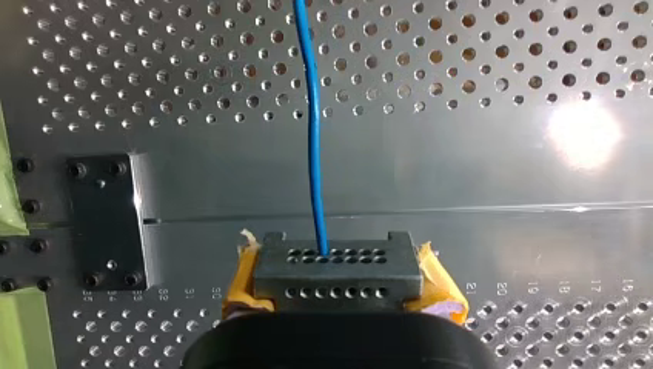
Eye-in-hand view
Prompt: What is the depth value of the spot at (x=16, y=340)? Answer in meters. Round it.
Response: 0.36 meters

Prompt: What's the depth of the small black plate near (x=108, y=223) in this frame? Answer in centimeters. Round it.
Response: 33 centimeters

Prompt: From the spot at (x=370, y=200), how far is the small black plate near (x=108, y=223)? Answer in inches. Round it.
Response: 7 inches

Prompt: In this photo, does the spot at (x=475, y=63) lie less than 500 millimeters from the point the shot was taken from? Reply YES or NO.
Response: YES

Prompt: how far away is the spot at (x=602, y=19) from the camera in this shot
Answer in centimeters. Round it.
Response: 28 centimeters

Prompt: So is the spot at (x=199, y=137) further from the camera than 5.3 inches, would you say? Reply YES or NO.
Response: YES

